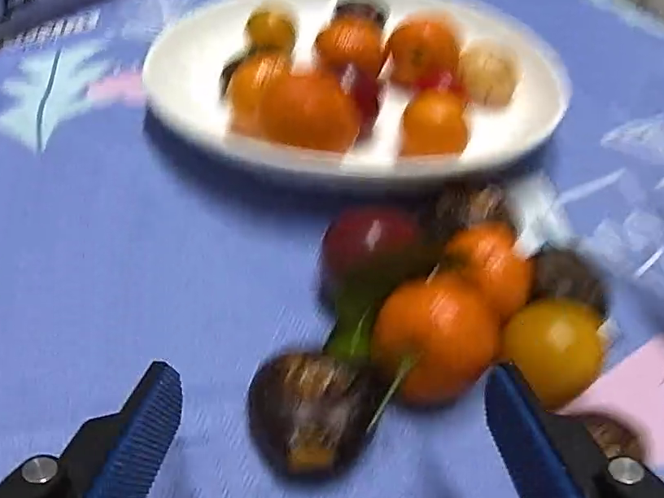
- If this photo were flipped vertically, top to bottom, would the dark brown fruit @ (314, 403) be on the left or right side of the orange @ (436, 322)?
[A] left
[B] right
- [A] left
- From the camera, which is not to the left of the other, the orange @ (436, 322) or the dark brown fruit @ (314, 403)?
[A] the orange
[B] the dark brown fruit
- [A] the orange
